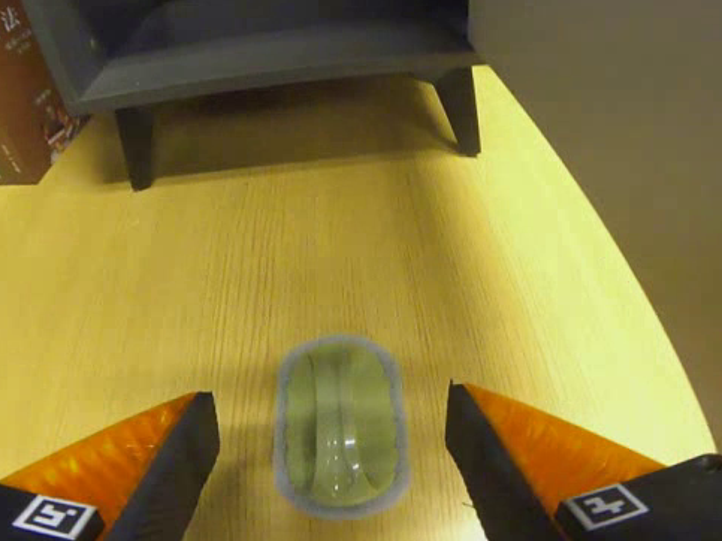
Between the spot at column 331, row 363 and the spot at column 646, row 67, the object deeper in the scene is the spot at column 331, row 363.
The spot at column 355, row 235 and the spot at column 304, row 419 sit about 17.2 centimeters from each other.
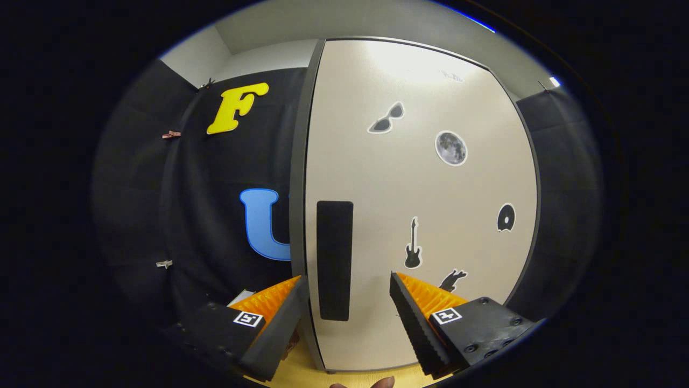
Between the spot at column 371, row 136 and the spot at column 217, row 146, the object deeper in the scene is the spot at column 217, row 146.
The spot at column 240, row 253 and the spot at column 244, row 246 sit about 4.5 centimeters from each other.
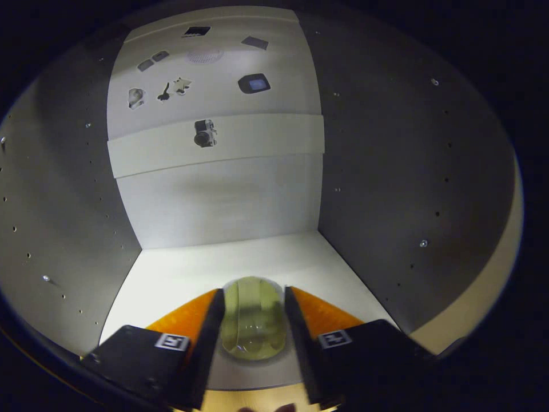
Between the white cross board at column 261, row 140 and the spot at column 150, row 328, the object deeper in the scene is the white cross board at column 261, row 140.
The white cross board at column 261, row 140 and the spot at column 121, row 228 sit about 27.3 centimeters from each other.
